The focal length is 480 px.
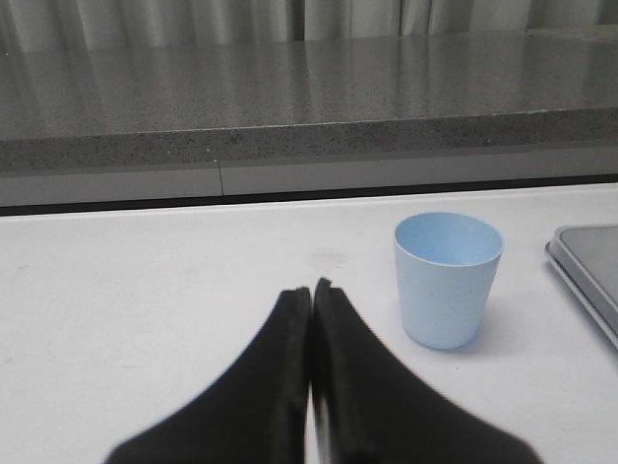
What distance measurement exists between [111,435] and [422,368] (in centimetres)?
21.2

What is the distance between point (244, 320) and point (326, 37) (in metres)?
0.873

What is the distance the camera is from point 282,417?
0.070 m

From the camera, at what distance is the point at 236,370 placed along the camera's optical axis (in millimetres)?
83

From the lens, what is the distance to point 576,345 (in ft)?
1.183

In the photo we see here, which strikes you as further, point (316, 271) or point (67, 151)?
point (67, 151)

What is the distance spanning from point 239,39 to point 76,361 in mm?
904

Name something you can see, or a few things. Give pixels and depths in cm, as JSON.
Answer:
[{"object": "cup", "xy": [448, 279], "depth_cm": 32.7}]

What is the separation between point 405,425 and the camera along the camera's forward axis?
66 millimetres

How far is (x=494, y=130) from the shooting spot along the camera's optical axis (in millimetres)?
538

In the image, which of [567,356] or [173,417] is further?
[567,356]

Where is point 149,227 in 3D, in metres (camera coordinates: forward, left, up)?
(0.541, 0.178, 0.006)

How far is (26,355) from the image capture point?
1.234 feet

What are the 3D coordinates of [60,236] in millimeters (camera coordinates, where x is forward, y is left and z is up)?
(529, 269, -5)

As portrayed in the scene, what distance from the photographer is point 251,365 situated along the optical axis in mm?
85

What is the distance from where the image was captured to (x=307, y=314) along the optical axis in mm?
114

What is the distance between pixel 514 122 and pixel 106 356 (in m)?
0.466

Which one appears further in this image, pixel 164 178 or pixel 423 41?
pixel 423 41
